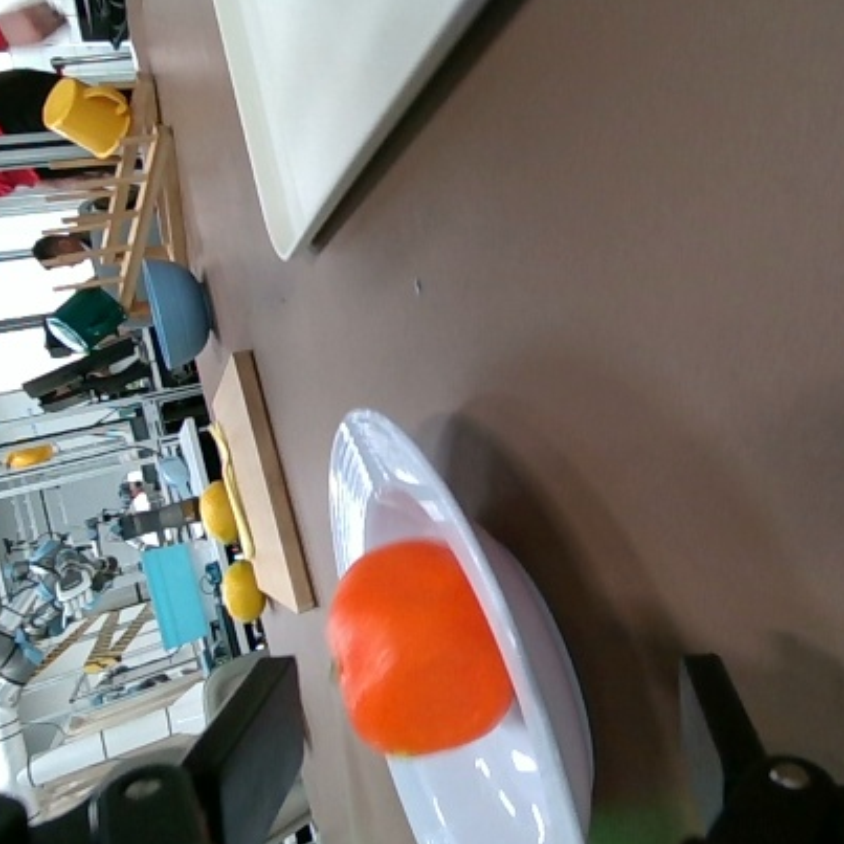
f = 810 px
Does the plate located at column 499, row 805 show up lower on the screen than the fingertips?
Yes.
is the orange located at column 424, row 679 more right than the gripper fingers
No.
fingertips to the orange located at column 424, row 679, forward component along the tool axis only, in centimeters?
About 8.9 centimeters.
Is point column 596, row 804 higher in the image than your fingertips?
No.
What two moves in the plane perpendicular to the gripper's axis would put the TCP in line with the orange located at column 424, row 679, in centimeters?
Left by 2.6 centimeters; down by 4.4 centimeters.
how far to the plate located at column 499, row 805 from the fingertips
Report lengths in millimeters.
About 172 millimeters.
